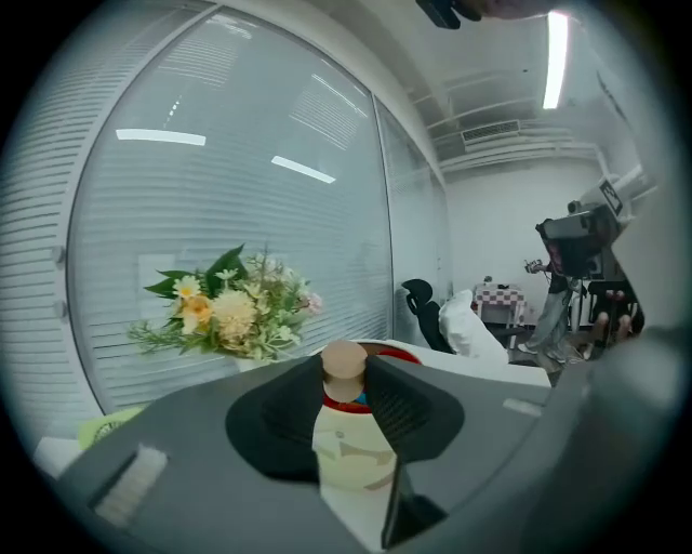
- the block seen at x=344, y=364 range from camera: 9.3 centimeters
- the spot at pixel x=295, y=140 z distance from camera: 41.4 centimeters
- depth at the spot at pixel x=488, y=280: 201.8 centimeters
